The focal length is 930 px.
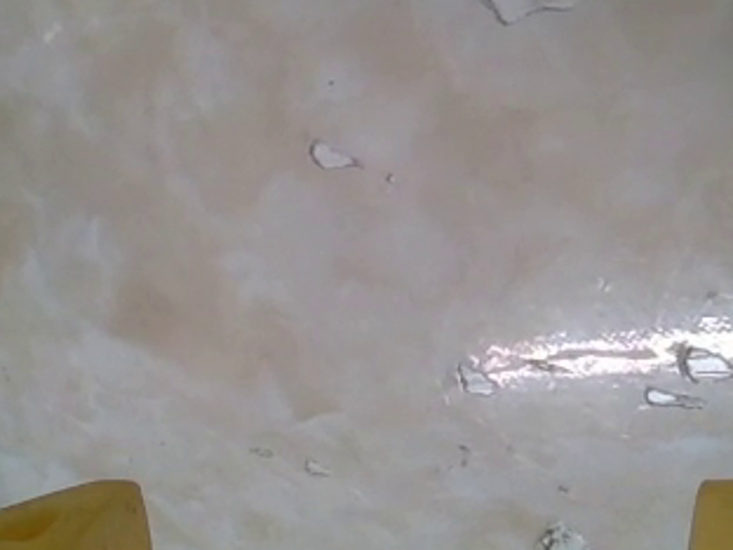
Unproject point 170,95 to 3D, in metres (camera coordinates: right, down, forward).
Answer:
(-0.043, -0.040, 0.202)

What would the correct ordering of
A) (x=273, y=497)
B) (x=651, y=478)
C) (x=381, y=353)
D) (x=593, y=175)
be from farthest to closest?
(x=273, y=497) > (x=381, y=353) > (x=651, y=478) > (x=593, y=175)

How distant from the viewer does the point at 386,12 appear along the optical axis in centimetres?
16.6

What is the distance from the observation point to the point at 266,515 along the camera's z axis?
246 mm

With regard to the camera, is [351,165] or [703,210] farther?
[351,165]

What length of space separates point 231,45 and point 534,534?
121 mm

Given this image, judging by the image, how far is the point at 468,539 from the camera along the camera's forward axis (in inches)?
8.32

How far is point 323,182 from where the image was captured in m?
0.191

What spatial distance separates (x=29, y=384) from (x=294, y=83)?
144 millimetres

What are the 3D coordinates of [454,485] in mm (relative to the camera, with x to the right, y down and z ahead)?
(20, 45, 207)

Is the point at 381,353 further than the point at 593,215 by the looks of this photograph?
Yes

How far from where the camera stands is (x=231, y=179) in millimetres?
204

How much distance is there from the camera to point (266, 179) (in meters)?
0.198

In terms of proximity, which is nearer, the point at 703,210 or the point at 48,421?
the point at 703,210

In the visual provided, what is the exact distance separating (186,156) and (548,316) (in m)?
0.088

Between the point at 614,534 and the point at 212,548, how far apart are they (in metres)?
0.120

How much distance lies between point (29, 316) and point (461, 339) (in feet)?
0.446

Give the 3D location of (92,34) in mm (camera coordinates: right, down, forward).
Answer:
(-62, -54, 207)

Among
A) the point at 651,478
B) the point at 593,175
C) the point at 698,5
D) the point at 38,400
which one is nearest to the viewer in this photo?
the point at 698,5

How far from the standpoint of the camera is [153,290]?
23.2 cm

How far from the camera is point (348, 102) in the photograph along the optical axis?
179 millimetres

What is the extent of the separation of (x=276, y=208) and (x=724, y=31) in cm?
10.0

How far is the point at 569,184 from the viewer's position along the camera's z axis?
162 millimetres
